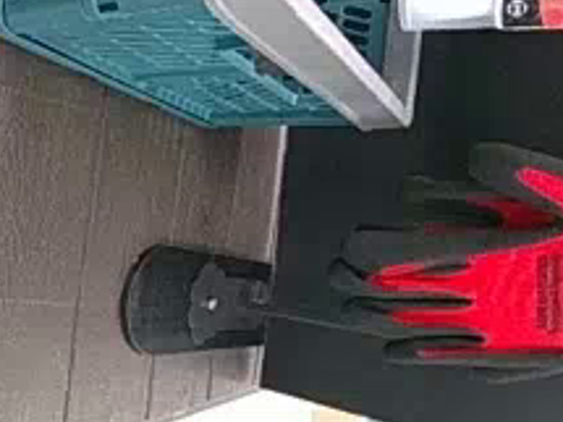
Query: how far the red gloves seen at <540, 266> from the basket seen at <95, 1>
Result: around 0.24m
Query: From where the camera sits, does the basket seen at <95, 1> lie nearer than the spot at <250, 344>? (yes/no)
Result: yes
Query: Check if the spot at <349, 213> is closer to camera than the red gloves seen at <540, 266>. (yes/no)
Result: no
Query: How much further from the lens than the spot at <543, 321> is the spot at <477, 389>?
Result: around 0.16m
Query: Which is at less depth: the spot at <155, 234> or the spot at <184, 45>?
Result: the spot at <184, 45>
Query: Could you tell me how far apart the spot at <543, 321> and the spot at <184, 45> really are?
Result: around 0.22m
